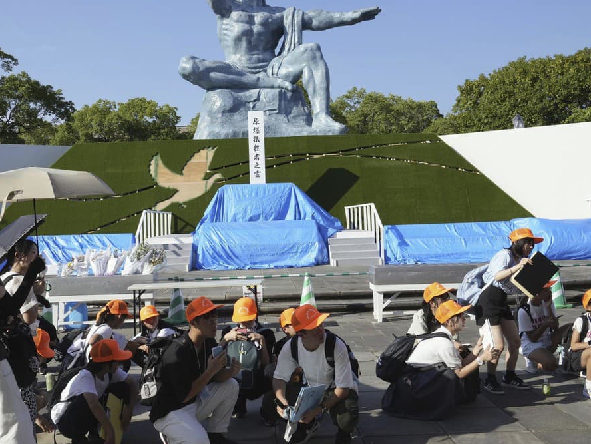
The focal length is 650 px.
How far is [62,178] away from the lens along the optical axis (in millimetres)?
5007

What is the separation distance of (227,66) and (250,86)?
86 centimetres

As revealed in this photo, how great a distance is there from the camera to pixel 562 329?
4986 mm

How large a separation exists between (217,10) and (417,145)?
22.2ft

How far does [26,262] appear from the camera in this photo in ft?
11.5

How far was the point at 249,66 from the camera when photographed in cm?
1836

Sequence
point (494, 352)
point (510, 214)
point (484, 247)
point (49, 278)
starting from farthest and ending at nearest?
point (510, 214) > point (484, 247) > point (49, 278) > point (494, 352)

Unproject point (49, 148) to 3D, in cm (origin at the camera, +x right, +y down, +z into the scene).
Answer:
(-659, -196, 1723)

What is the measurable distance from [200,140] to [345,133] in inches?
156

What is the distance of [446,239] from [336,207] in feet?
14.1

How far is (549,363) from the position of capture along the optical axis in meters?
4.79

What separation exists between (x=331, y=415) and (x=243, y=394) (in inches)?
30.1

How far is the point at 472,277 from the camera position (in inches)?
201

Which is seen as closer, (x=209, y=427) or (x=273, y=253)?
(x=209, y=427)

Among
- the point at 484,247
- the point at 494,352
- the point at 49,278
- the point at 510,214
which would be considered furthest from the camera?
the point at 510,214

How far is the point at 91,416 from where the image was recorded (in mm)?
3455

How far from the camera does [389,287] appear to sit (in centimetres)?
749

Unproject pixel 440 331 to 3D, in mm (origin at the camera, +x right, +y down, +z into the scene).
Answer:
(885, 667, 4079)

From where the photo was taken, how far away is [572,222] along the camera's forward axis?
1210 cm

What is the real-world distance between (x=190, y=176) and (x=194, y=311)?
13.3 meters

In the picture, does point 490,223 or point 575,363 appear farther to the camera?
point 490,223

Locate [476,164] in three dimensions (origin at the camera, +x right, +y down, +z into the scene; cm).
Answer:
(457, -145, 1666)

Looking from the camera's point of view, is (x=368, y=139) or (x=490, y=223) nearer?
(x=490, y=223)
